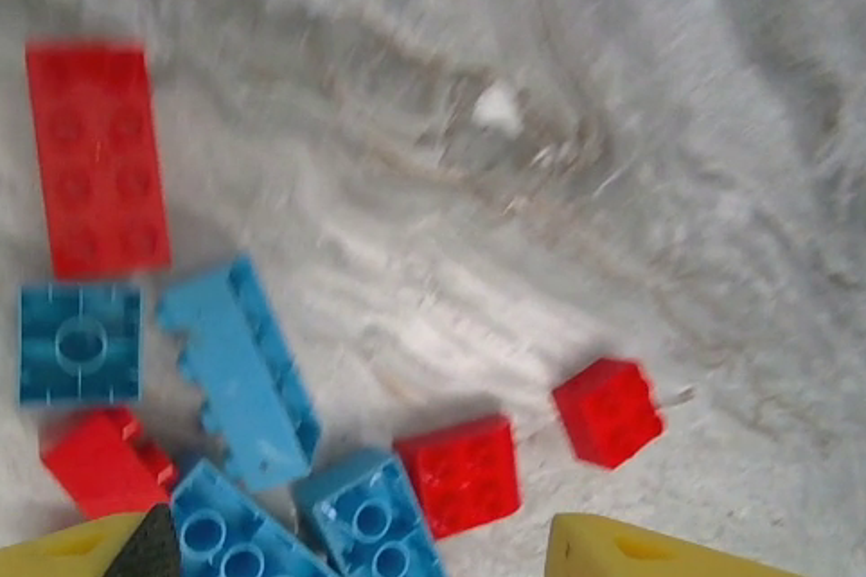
A hand sweeping in sideways from the left side of the frame would come level with which one first, the red lego at pixel (105,204) or the blue brick at pixel (252,574)?
the red lego

To set a block down between the red lego at pixel (105,204) and the blue brick at pixel (252,574) in the image, which side of the blue brick at pixel (252,574) should it go on, right or left?
left

